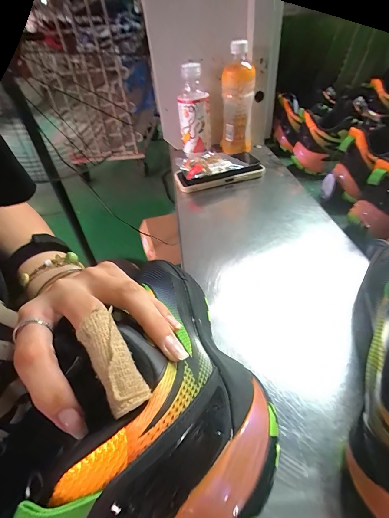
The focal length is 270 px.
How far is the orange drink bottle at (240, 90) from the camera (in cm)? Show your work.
Edge pixels: (238, 39), (238, 153)
Actual span ≈ 24.0 cm
Span in the image = 153 - 39 = 114 px
Depth = focal length * actual span / span in the image = 270 * 24.0 / 114 = 56.8 cm
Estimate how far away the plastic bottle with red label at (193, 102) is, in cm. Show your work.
Edge pixels: (191, 61), (195, 153)
Actual span ≈ 19.7 cm
Span in the image = sqrt((195 - 191)^2 + (153 - 61)^2) = 92 px
Depth = focal length * actual span / span in the image = 270 * 19.7 / 92 = 57.8 cm
